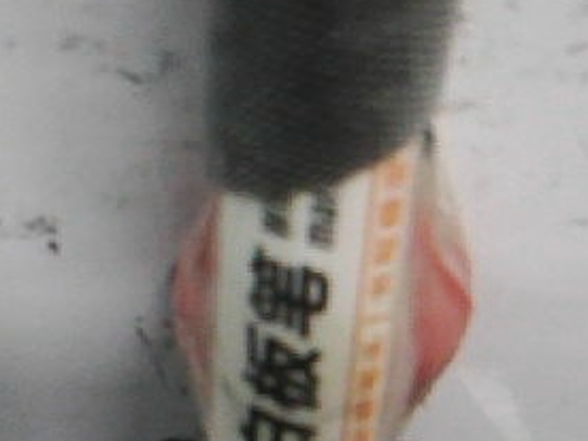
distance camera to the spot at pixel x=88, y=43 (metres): 0.100
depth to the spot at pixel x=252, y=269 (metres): 0.086
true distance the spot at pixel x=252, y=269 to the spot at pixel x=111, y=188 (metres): 0.027
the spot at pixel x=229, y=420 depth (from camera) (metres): 0.093
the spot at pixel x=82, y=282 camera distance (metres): 0.112
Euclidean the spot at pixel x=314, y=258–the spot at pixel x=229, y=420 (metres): 0.019
